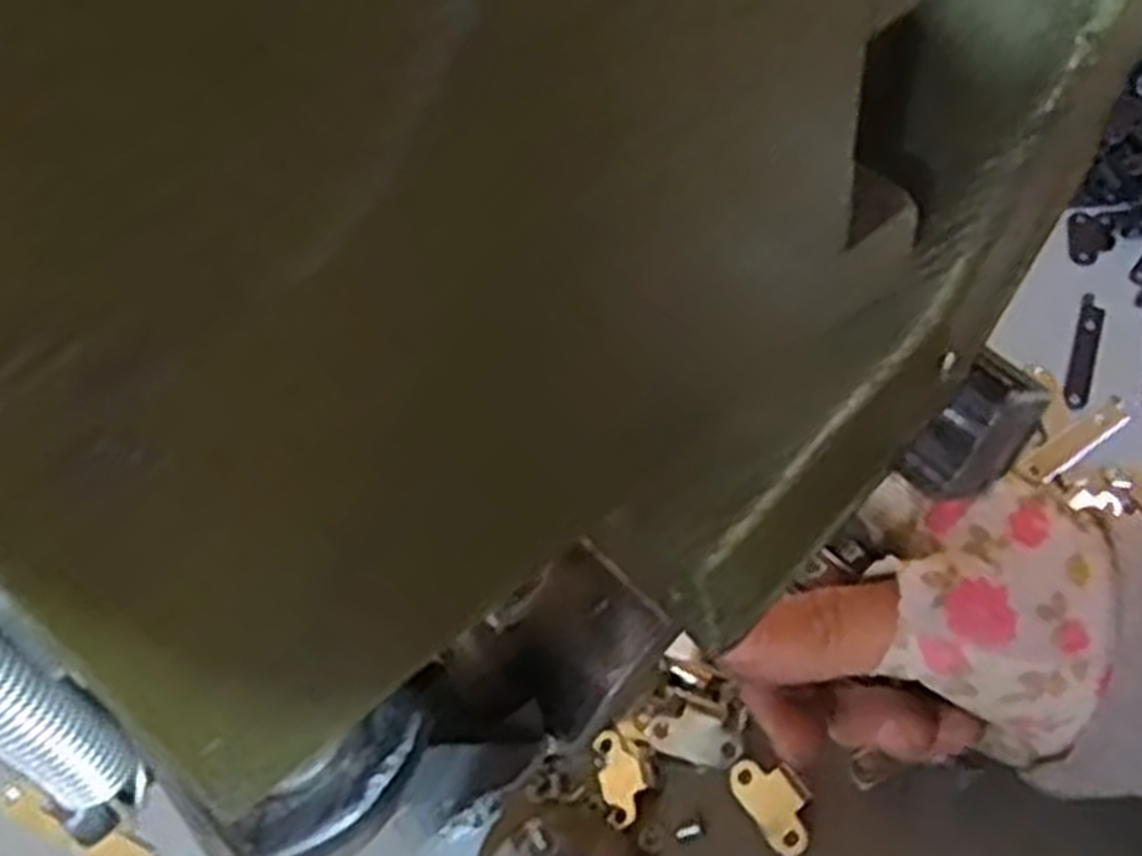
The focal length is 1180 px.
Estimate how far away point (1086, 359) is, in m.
0.43
